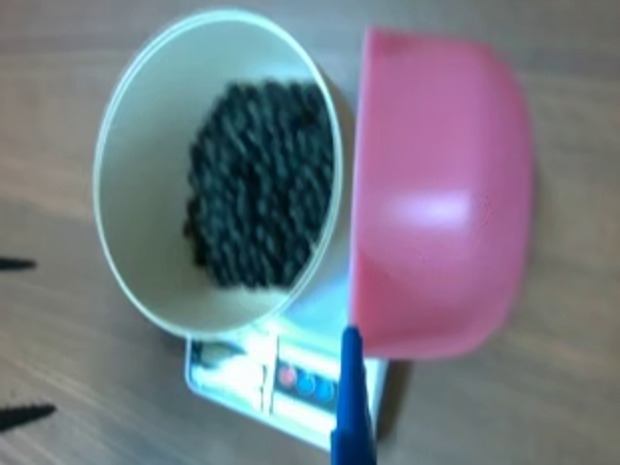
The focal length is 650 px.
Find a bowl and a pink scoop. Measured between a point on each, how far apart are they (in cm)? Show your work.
Bowl: at (220, 46), depth ≈ 35.8 cm
Pink scoop: at (441, 196), depth ≈ 15.0 cm
Difference in the image plane ≈ 14.9 cm
Depth difference = 35.8 − 15.0 = 20.8 cm
Total distance = √(difference in the image plane² + depth difference²) = √(14.9² + 20.8²) = 25.6 cm
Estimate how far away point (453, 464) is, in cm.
38.2
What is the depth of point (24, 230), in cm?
58.1
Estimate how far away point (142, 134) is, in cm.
38.7
